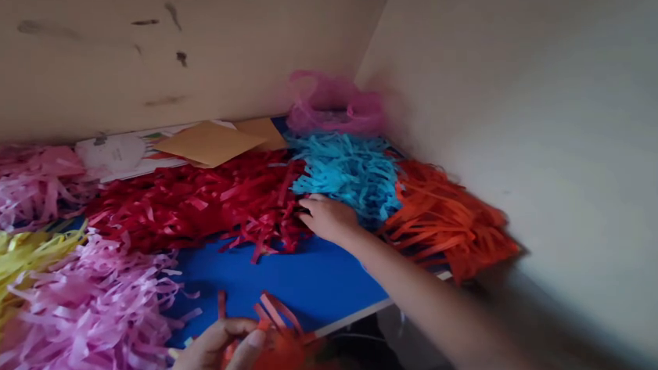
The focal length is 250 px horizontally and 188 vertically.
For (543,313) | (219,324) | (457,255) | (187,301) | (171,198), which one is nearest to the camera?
(219,324)

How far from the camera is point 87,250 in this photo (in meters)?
0.290

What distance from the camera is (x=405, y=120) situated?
1.955 ft

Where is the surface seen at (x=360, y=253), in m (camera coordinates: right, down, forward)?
(0.042, 0.133, 0.391)

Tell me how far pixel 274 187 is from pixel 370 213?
0.610 ft

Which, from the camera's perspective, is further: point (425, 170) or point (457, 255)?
point (425, 170)

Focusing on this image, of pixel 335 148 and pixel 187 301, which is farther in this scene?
pixel 335 148

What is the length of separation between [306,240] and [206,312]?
0.194m

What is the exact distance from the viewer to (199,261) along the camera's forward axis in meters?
0.375

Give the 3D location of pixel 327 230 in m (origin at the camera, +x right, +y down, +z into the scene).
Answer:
(-0.006, 0.094, 0.400)

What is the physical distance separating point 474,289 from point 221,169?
25.98 inches

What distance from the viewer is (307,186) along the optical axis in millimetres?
444

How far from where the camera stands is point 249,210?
41.5 centimetres

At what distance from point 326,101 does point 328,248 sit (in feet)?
1.472

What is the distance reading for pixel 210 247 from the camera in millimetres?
392

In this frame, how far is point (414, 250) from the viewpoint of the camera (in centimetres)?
45.2

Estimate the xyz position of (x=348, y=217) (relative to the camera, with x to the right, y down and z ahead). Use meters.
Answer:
(0.029, 0.068, 0.423)

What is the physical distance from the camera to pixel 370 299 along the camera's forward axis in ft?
1.528

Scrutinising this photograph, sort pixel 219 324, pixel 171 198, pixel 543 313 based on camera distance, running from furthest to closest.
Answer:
pixel 543 313 → pixel 171 198 → pixel 219 324

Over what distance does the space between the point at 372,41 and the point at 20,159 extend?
31.44 inches

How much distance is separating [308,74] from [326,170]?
0.253 metres

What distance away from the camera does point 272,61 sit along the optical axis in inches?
19.57

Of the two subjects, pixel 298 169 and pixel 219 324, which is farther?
pixel 298 169
